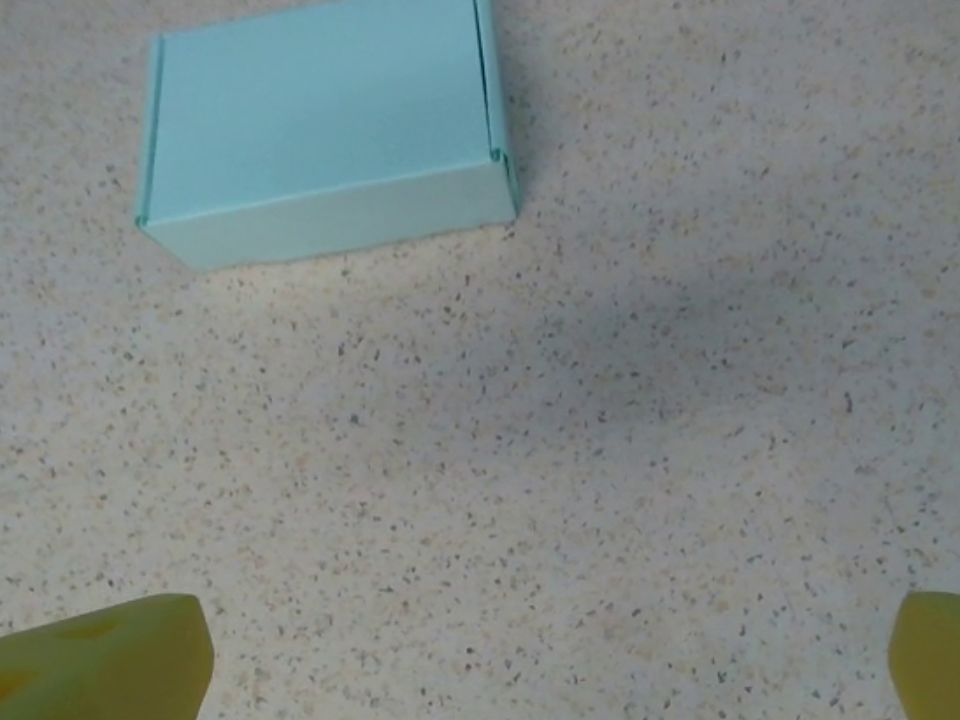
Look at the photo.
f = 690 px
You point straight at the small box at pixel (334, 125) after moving 8.4 cm to the left and 4.0 cm up.
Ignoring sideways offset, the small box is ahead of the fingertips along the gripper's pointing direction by 22.2 cm.
